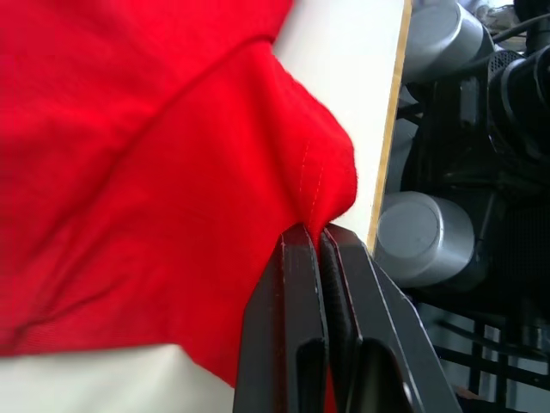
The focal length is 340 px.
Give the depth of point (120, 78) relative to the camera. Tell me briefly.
I'd say 13.1 centimetres.

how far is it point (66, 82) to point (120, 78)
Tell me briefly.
Just about 2.1 centimetres.

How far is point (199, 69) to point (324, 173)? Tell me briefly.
That's roughly 7.4 centimetres.

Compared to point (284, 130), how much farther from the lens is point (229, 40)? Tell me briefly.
3.2 centimetres behind.

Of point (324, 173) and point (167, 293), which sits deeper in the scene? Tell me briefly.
Point (167, 293) is the farther one.

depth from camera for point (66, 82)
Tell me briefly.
Approximately 13.0 centimetres.

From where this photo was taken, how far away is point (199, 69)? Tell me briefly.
The depth is 13.1 centimetres.

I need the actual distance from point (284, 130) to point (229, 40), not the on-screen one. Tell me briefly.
Roughly 5.8 centimetres in a straight line.

